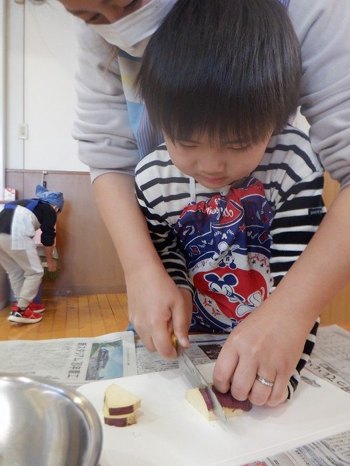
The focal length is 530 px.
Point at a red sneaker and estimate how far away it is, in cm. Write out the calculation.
Location: (23, 316)
Endpoints: (9, 315), (42, 317)
Apparent size = √((42 - 9)² + (317 - 315)²) = 33 px
True size ≈ 18.0 cm
Distance = focal length × true size / apparent size = 530 × 18.0 / 33 = 289.1 cm
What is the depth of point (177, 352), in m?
1.087
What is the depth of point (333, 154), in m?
1.092
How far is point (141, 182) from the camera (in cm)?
123.3
